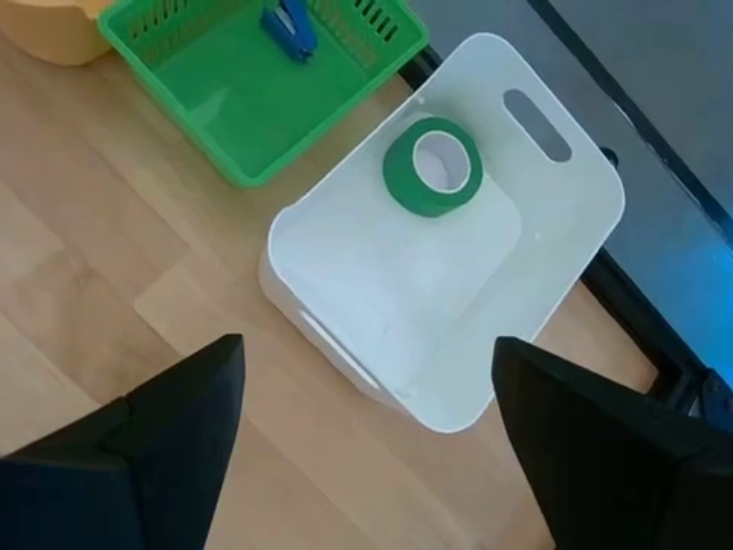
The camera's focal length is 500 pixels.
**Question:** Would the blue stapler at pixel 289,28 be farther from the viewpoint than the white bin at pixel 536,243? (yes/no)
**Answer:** no

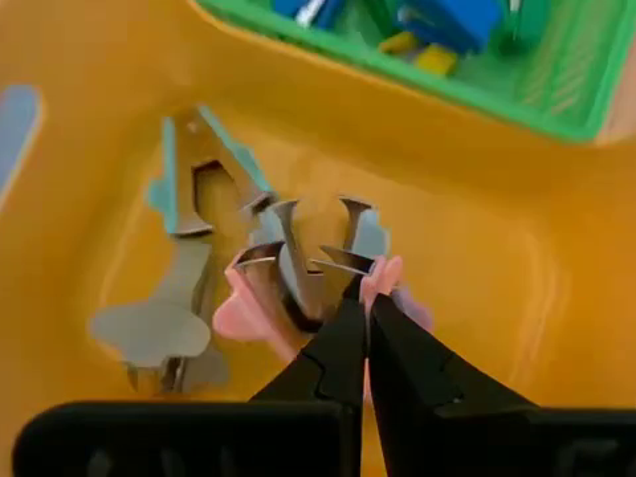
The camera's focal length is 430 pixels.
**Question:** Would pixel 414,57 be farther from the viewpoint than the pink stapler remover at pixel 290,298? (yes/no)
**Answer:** yes

